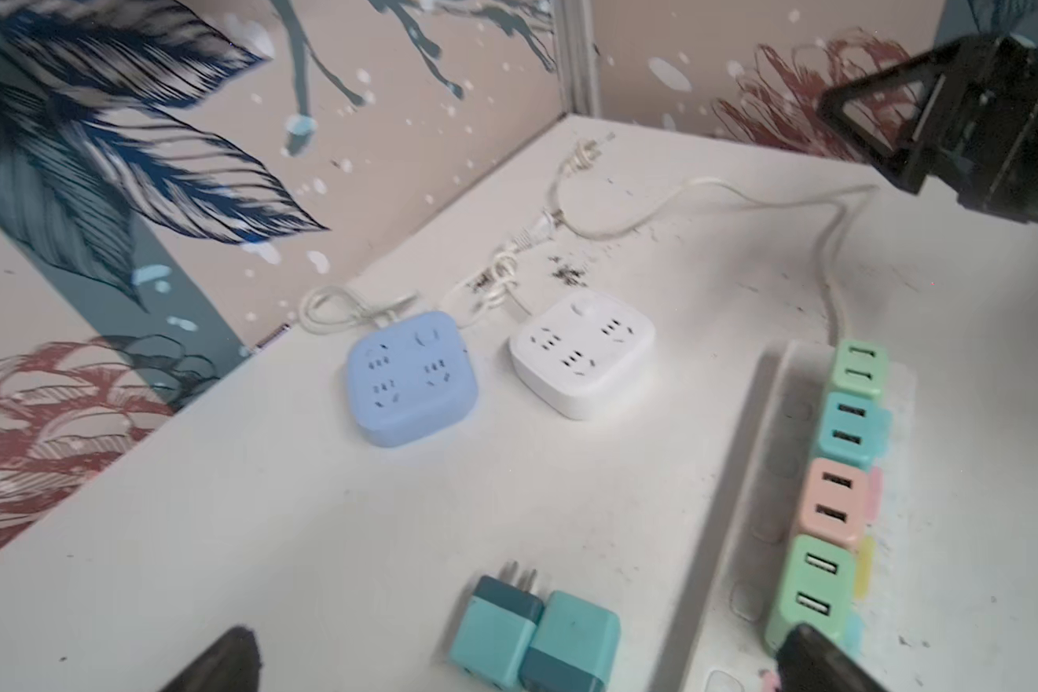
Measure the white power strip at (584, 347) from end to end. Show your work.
True span ≈ 10.0 cm
Edges: (538, 394), (627, 306)
Apparent span = √((627 - 538)² + (394 - 306)²) = 125 px
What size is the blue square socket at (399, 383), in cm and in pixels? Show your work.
True span ≈ 9.8 cm
Edges: (350, 402), (468, 357)
Apparent span = √((468 - 350)² + (402 - 357)²) = 126 px
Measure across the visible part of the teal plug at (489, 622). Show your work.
True span ≈ 4.0 cm
Edges: (463, 615), (533, 635)
Apparent span = √((533 - 463)² + (635 - 615)²) = 73 px
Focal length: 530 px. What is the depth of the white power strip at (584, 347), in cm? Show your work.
Depth = focal length × true span / apparent span = 530 × 10.0 / 125 = 42.4 cm
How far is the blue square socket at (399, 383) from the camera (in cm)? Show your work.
Depth = focal length × true span / apparent span = 530 × 9.8 / 126 = 41.2 cm
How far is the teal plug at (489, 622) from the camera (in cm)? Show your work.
Depth = focal length × true span / apparent span = 530 × 4.0 / 73 = 29.0 cm
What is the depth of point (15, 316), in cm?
42.1
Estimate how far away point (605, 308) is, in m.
0.44
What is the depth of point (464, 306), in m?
0.52
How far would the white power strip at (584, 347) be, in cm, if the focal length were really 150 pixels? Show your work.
Depth = focal length × true span / apparent span = 150 × 10.0 / 125 = 12.0 cm
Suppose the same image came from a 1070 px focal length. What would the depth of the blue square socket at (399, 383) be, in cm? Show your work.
Depth = focal length × true span / apparent span = 1070 × 9.8 / 126 = 83.2 cm
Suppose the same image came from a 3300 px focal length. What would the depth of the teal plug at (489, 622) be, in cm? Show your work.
Depth = focal length × true span / apparent span = 3300 × 4.0 / 73 = 180.8 cm
